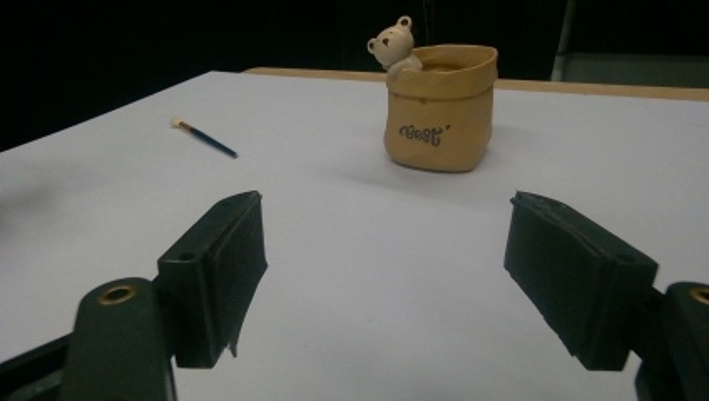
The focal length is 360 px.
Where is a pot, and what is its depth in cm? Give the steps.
Pixel: (438, 107)
Endpoints: (389, 106), (493, 109)
Size in the image = sqrt((493 - 389)^2 + (109 - 106)^2) = 104 px
Real size: about 7.3 cm
Distance from the camera = focal length * real size / size in the image = 360 * 7.3 / 104 = 25.3 cm
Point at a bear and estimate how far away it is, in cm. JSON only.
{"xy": [395, 45], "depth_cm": 24.0}
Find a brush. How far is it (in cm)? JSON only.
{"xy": [204, 136], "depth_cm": 40.2}
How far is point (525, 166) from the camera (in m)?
0.268
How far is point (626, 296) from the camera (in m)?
0.068
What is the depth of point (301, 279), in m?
0.206
